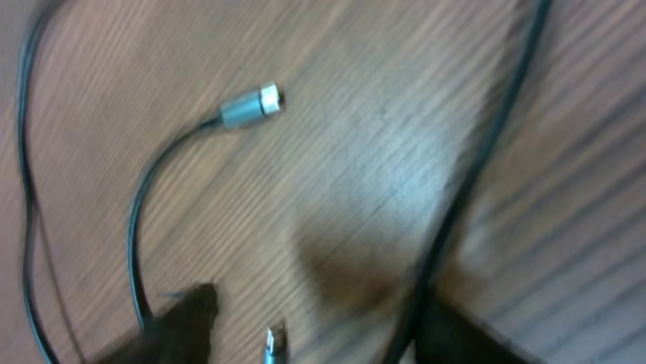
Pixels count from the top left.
Taken left-right from the claw, the silver-tipped plug at (256, 104) is located 2.8 centimetres to the left.
The forward offset of the silver-tipped plug at (256, 104) from the gripper's fingertips along the approach axis is 7.0 centimetres.
For the jaws to point directly at the silver-tipped plug at (256, 104), the camera frame direction is up.
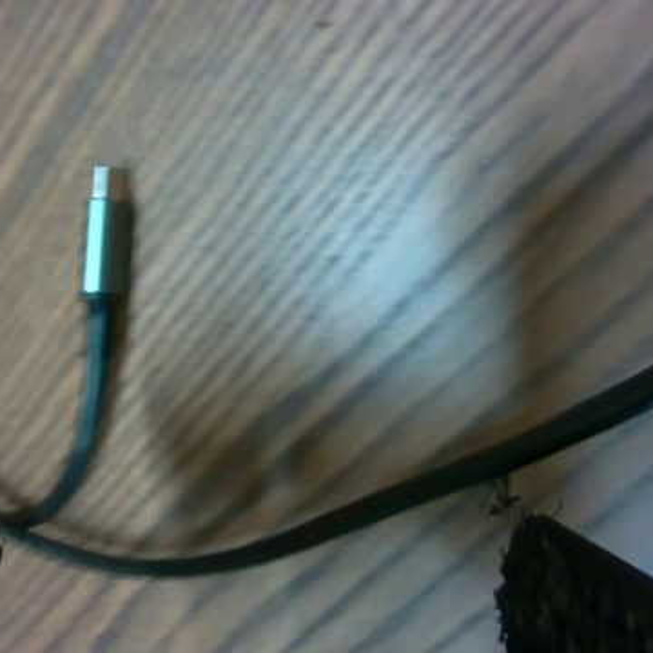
Taken left-right from the claw, the silver-tipped plug at (109, 205) is located 3.3 centimetres to the left.
The forward offset of the silver-tipped plug at (109, 205) from the gripper's fingertips along the approach axis is 5.8 centimetres.
For the jaws to point directly at the silver-tipped plug at (109, 205), the camera frame direction is up.
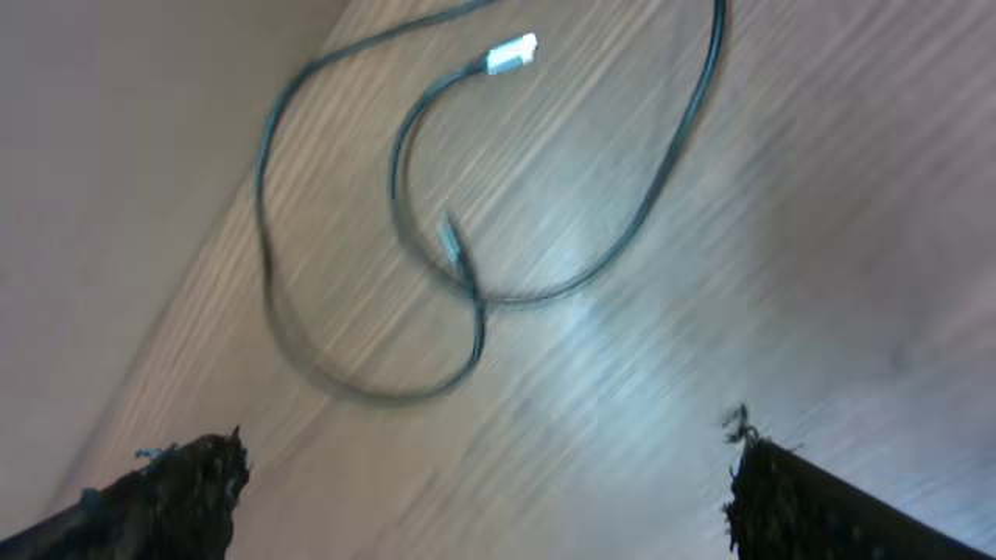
Taken left-right from the claw, the silver-tipped plug at (514, 53) is located 1.0 centimetres to the right.
The forward offset of the silver-tipped plug at (514, 53) from the gripper's fingertips along the approach axis is 25.0 centimetres.
For the jaws to point directly at the silver-tipped plug at (514, 53), the camera frame direction is up.
